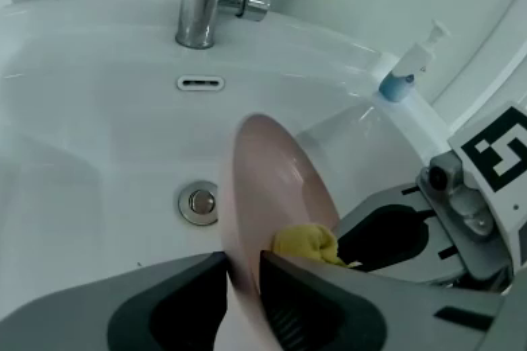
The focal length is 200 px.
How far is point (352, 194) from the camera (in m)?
0.321
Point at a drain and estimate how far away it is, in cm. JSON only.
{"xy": [197, 201], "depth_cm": 26.2}
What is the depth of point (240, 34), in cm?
26.4
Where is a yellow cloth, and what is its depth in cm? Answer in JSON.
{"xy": [310, 241], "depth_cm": 14.1}
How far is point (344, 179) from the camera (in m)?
0.336
